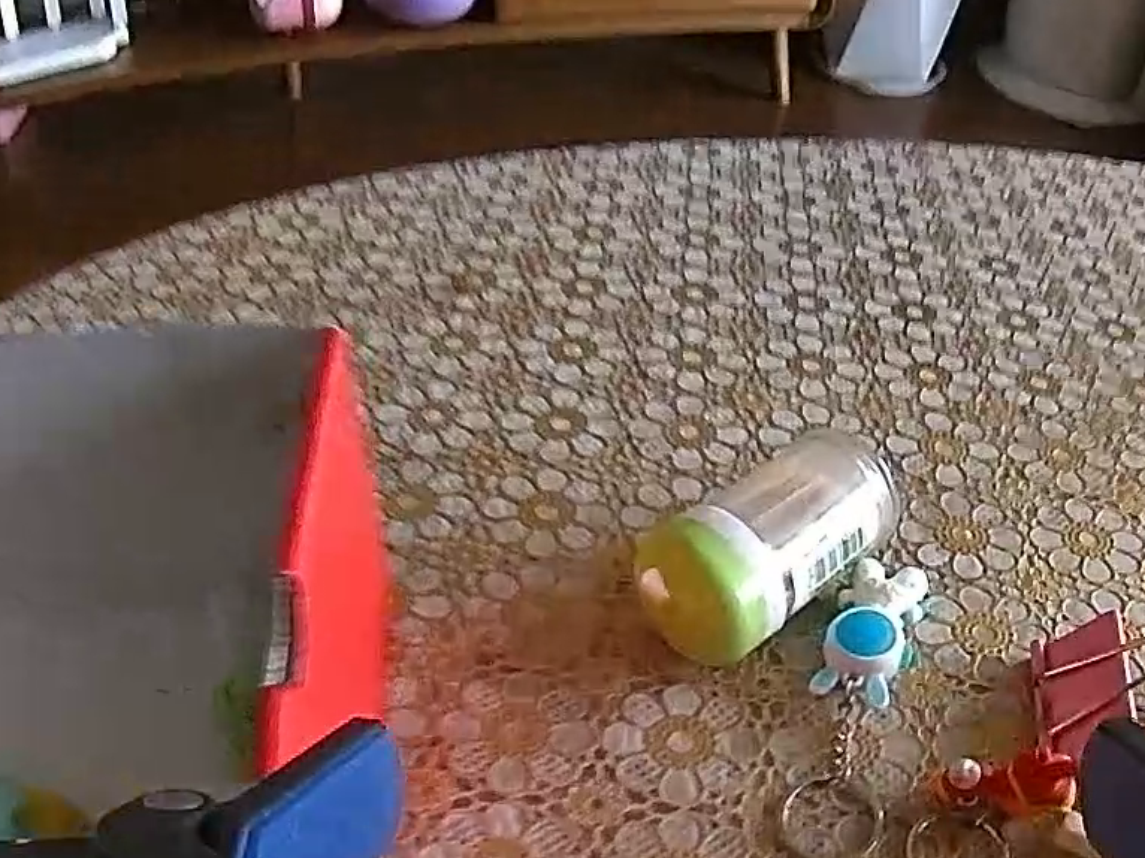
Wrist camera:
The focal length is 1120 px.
In the real world, how wide is the green lid located at (x=709, y=598)?
[a] 1.8 inches [b] 5.6 inches [c] 3.2 inches [d] 1.0 inches
Answer: a
What's the camera's distance to the red-edged box located at (x=53, y=556)?
[a] 12.1 inches [b] 44.7 inches [c] 23.2 inches
Answer: a
